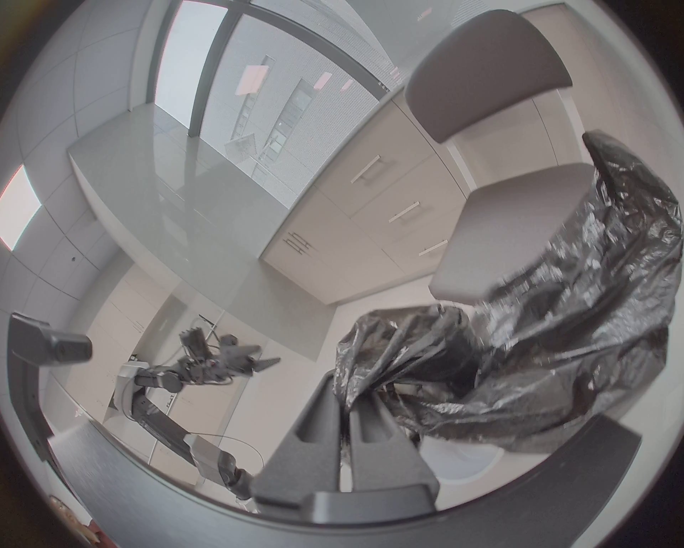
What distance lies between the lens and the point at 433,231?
0.73 meters

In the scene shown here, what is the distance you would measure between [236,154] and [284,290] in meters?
1.24

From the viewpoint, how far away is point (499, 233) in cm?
28.4

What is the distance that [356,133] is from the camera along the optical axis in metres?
0.53

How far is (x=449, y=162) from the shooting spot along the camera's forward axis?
1.635 ft

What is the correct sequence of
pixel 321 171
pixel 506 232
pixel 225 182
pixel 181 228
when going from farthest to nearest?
pixel 225 182 → pixel 181 228 → pixel 321 171 → pixel 506 232

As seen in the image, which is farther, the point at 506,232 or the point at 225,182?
the point at 225,182

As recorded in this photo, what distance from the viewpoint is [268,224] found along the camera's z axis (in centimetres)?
142.9

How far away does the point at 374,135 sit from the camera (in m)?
0.51

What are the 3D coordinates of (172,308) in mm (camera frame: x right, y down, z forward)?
(-2485, 496, 2086)

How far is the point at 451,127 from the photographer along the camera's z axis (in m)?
0.34

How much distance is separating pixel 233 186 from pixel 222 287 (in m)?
0.87

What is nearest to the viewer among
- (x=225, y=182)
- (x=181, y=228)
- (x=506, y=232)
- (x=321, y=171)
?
(x=506, y=232)

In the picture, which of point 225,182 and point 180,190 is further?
point 225,182

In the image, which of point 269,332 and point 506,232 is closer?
point 506,232

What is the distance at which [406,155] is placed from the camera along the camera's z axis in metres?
0.53

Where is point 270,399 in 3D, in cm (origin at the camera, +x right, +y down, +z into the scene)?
(-66.7, 117.1, 147.7)

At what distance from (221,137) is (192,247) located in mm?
990

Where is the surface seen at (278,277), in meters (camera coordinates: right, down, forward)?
(-0.477, 0.019, 1.354)

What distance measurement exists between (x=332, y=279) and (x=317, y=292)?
10.02 inches

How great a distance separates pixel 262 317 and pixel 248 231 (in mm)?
656

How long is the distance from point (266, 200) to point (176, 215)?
0.74m

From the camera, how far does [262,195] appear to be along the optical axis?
57.79 inches
